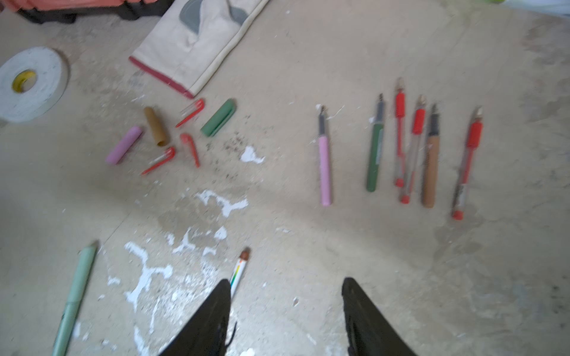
The camera's distance to the pink pen near <323, 140> comes out to 24.8 cm.
The marker near <378, 121> sits 22.6 cm from the gripper's fingertips.
The pink pen near <323, 140> is positioned to the gripper's right.
The vertical component of the pink pen near <323, 140>'s offset from the gripper axis, in the wrist image, is 1.6 cm up.
